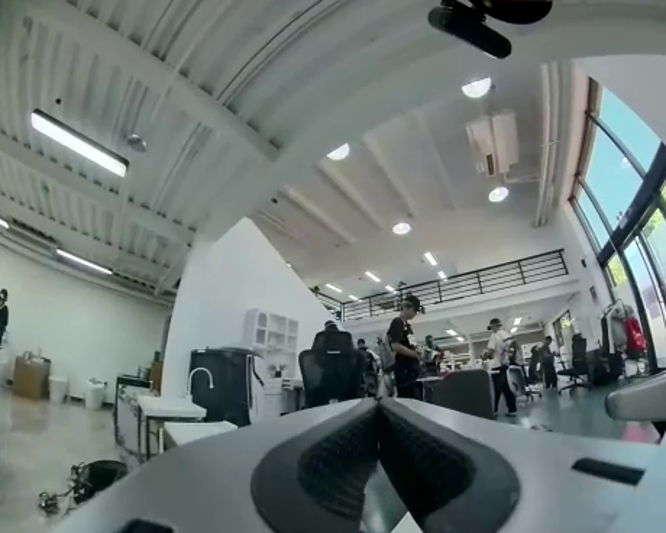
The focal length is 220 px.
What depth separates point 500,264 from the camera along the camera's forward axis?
4.998 meters

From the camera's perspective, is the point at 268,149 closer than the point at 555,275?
Yes

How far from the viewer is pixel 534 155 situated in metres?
3.677

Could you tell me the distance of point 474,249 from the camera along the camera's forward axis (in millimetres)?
5626

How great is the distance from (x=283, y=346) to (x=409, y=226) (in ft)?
15.752

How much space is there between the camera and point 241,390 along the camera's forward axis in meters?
1.970

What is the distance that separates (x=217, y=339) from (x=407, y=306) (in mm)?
2555

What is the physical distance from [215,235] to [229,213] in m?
0.472

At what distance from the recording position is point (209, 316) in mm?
2813

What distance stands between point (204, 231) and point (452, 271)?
644.3 cm

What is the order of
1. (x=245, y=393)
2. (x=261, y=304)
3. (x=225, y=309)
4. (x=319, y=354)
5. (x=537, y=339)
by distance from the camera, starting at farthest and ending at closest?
(x=537, y=339) → (x=261, y=304) → (x=225, y=309) → (x=245, y=393) → (x=319, y=354)

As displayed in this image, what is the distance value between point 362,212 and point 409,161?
7.673 feet

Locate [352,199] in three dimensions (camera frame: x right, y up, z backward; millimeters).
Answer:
(570, 2110, -6717)

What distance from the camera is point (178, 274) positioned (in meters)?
3.601

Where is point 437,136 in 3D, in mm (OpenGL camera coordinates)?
(2324, 3135, -4406)

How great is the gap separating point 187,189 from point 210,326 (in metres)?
1.724

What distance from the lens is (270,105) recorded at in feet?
4.888

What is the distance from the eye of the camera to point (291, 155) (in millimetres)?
1695

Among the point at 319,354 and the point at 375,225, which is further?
the point at 375,225

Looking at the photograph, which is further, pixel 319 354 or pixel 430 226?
pixel 430 226

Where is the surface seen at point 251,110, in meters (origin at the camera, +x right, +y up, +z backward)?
(-0.668, 1.208, -1.528)

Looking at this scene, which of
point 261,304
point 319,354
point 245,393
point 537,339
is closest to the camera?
point 319,354

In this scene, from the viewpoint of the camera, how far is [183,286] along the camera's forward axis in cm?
239.5
